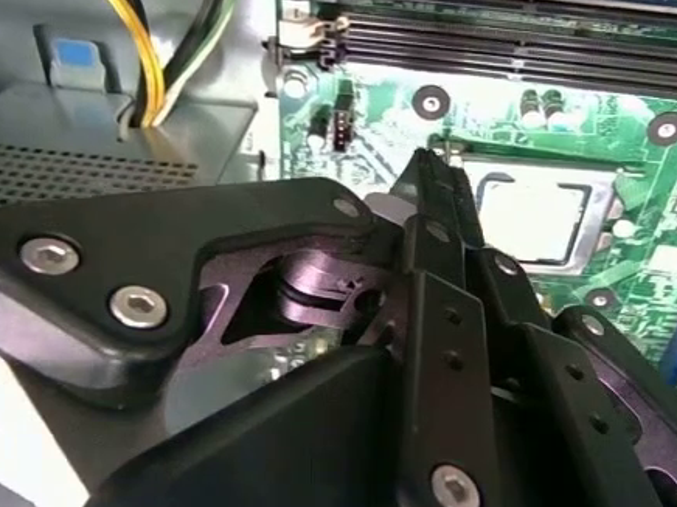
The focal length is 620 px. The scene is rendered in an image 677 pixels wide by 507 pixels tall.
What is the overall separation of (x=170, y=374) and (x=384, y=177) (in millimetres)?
151

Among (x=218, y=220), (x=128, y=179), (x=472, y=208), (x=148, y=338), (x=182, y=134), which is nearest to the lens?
(x=148, y=338)

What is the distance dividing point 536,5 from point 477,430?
0.135 metres

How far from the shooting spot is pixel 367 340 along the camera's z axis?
10.6cm

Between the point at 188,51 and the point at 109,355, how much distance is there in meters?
0.138

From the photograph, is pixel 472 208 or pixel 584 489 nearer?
pixel 584 489

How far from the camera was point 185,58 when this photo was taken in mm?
185

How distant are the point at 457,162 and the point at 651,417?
117 millimetres

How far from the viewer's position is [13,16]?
0.682 ft

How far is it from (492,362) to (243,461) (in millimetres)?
55

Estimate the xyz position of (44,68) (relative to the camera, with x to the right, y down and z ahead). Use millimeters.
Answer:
(-102, -64, 218)

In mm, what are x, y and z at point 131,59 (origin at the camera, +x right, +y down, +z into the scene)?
(-70, -66, 212)

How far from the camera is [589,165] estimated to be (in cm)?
19.7

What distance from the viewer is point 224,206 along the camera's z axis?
98mm

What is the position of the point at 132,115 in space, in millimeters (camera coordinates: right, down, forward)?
(-65, -44, 199)

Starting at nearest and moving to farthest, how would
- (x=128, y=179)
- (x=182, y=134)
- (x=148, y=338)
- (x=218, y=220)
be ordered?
(x=148, y=338)
(x=218, y=220)
(x=128, y=179)
(x=182, y=134)

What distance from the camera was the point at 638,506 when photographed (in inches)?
2.78

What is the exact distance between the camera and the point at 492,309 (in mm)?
110

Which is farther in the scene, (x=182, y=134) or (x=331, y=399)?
(x=182, y=134)

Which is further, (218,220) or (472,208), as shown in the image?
(472,208)

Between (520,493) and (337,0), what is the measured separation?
0.146 metres

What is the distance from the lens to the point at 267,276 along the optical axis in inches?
4.51

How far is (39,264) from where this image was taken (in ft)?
0.235
